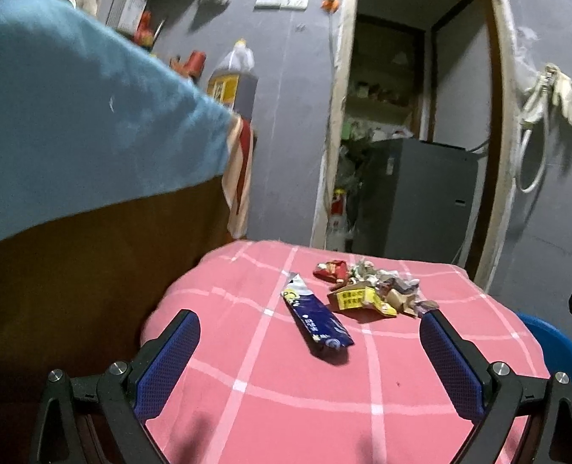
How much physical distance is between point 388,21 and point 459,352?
8.074 feet

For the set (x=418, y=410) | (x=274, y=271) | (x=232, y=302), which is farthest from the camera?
(x=274, y=271)

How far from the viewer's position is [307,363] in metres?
0.20

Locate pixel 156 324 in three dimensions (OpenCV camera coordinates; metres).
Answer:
(-0.128, 0.089, 0.221)

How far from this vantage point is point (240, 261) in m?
0.35

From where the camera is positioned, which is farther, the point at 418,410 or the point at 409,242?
the point at 409,242

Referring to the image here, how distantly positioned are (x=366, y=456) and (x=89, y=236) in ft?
0.78

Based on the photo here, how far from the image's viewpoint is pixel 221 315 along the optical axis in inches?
9.43

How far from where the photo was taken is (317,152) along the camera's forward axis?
746mm

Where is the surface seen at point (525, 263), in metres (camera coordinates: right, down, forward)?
(0.925, 0.120, 0.688)

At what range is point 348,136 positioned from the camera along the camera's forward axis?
5.860 ft

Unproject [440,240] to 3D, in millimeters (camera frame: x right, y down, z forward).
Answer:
(784, 38, 1161)

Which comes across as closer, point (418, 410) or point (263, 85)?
point (418, 410)

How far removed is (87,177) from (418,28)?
2514 mm

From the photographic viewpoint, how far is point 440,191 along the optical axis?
1.10 m

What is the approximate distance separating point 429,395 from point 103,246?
0.935ft

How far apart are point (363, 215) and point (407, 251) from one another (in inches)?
16.88

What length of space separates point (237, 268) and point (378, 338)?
190 millimetres

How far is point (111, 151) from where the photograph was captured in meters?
0.15

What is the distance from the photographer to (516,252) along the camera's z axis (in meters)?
0.75

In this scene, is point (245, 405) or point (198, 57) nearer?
point (245, 405)

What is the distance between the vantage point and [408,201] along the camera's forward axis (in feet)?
3.65

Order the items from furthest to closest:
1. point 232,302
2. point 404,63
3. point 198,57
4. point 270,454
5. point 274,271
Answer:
point 404,63
point 198,57
point 274,271
point 232,302
point 270,454
